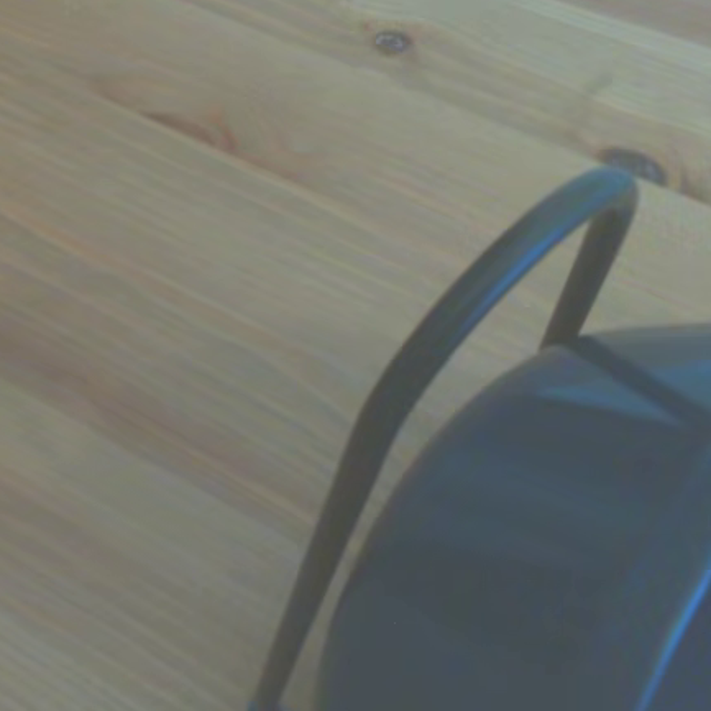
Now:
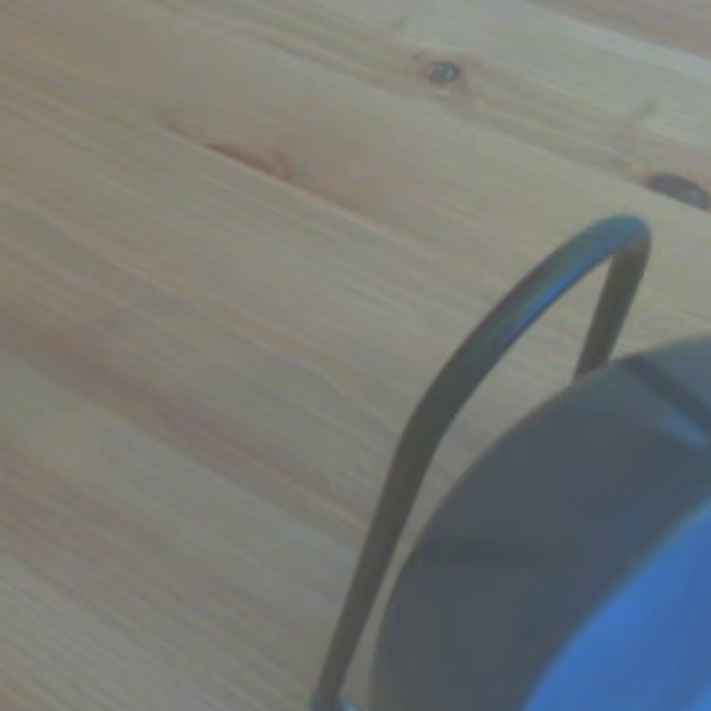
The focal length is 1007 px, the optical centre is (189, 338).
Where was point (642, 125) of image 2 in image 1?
[598, 99]
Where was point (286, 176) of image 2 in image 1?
[227, 147]
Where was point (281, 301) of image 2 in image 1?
[221, 278]
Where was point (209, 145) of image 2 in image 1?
[145, 113]
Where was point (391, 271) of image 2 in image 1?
[338, 248]
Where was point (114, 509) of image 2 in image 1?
[36, 502]
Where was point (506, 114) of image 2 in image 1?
[458, 86]
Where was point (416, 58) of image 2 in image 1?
[364, 27]
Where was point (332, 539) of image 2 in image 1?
[274, 532]
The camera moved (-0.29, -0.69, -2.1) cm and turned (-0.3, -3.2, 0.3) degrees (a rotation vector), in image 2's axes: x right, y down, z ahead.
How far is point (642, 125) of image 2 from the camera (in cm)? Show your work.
Same point in image 1: (598, 99)
Lens distortion: small
With the camera's turn undone = (598, 99) rotated by (0.3, 3.2, -0.3) degrees = (664, 85)
Disparity in y = 85 - 125 = -40 px
Pixels from centre = 85 - 338 = -253 px
Depth = (focal length × move down - pixels from centre × move ahead) / disparity = (1007 × (-0.69) - (-253) × (-2.1)) / (-40) = (-694.83 - 531.3) / (-40) = -1226.13 / (-40) = 30.7 cm
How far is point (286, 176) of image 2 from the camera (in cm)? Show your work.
Same point in image 1: (227, 147)
Lens distortion: small
With the camera's turn undone = (227, 147) rotated by (0.3, 3.2, -0.3) degrees = (283, 140)
Disparity in y = 140 - 176 = -36 px
Pixels from centre = 140 - 338 = -198 px
Depth = (focal length × move down - pixels from centre × move ahead) / disparity = (1007 × (-0.69) - (-198) × (-2.1)) / (-36) = (-694.83 - 415.8) / (-36) = -1110.63 / (-36) = 30.9 cm
